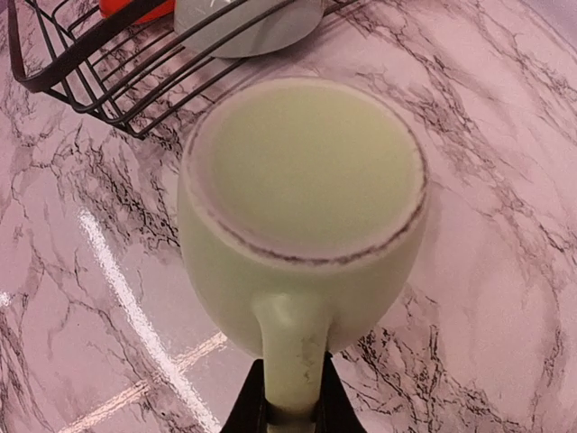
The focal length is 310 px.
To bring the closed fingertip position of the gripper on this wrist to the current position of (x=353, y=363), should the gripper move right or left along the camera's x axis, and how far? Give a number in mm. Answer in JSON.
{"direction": "right", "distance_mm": 39}

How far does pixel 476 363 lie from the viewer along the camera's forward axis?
0.488 ft

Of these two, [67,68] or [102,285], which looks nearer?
[67,68]

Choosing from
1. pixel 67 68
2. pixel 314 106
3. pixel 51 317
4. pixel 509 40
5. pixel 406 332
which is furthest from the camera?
pixel 509 40

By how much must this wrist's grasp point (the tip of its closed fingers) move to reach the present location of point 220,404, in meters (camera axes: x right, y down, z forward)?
(-0.039, 0.062, 0.066)

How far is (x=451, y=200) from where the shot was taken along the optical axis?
0.577 ft

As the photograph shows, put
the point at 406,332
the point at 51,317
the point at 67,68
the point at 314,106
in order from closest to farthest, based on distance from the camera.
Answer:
the point at 314,106
the point at 67,68
the point at 406,332
the point at 51,317

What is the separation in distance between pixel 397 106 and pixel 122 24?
0.17 metres

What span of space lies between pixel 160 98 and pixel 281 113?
0.19m

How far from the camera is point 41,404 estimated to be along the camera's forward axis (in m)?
0.17

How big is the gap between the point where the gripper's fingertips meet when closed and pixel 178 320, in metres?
0.10

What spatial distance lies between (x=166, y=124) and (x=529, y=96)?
0.965 ft

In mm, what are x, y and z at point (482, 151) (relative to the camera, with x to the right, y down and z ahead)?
(139, -44, 182)

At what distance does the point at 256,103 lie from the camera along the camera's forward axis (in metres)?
0.07

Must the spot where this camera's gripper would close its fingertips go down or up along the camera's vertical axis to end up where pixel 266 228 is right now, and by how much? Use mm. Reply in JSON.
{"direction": "up", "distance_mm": 48}

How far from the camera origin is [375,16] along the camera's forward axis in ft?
0.72

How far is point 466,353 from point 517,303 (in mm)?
48

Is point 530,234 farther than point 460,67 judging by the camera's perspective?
No

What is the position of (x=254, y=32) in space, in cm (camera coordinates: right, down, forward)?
(-1.8, -11.9, 18.0)

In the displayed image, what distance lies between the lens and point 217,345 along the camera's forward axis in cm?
16.9

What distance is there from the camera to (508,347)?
14.8 cm

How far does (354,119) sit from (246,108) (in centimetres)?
2.6

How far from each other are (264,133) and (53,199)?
0.23 metres

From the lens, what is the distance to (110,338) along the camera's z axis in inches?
6.91

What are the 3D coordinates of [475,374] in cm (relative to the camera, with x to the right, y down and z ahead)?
(11.9, 9.8, 14.7)

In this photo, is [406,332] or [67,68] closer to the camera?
[67,68]

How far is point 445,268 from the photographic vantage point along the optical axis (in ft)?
0.55
